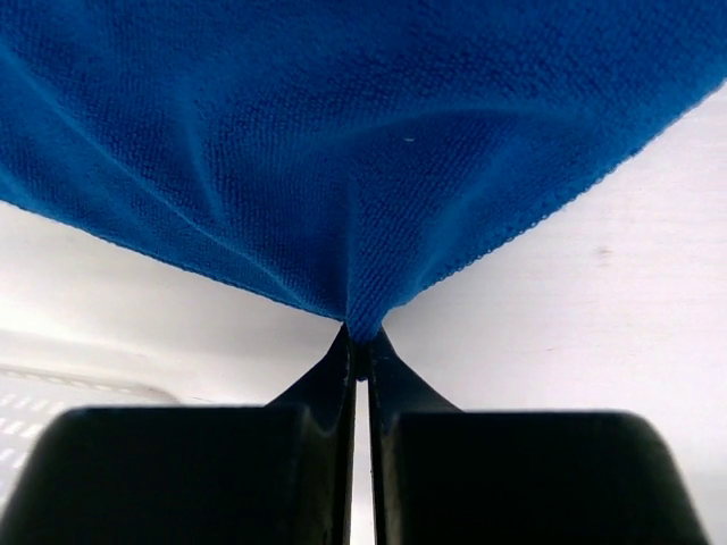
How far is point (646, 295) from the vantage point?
117 millimetres

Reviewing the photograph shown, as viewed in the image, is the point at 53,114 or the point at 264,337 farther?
the point at 264,337

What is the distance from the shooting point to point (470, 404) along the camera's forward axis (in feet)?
0.562

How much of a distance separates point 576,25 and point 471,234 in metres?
0.048

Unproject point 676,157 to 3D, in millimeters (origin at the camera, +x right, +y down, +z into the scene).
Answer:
(64, -23, 91)

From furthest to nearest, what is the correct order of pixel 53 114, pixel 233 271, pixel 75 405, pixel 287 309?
pixel 75 405 > pixel 287 309 > pixel 233 271 > pixel 53 114

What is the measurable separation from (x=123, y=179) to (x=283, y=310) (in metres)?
0.065

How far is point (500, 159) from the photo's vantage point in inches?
3.87

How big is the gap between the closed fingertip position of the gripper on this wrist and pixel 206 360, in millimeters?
81

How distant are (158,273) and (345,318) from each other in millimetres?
70

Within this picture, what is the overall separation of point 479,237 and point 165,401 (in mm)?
190

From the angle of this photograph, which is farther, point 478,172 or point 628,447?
point 478,172

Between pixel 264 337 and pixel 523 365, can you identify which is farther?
pixel 264 337

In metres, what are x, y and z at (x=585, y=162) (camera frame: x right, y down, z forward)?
(0.047, -0.023, 0.095)

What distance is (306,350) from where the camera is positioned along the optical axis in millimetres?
171

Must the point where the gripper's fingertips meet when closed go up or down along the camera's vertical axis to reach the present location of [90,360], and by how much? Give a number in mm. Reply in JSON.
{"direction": "down", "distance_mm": 26}

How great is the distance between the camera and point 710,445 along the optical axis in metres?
0.159

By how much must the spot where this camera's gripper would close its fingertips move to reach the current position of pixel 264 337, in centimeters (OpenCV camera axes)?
(-3.7, 0.8, 2.1)

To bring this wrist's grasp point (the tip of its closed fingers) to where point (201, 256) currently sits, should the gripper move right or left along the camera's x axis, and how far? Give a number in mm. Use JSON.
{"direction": "left", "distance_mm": 46}

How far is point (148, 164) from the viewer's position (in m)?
0.109

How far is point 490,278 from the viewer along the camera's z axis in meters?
0.124

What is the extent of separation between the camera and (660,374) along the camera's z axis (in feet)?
0.451

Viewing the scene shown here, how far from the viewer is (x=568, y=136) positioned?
9.3 centimetres

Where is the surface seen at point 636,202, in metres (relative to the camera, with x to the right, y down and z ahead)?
(0.061, -0.015, 0.099)

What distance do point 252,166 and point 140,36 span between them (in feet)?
0.110

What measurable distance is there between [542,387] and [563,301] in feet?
0.146

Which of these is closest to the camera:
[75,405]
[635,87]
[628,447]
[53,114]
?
[628,447]
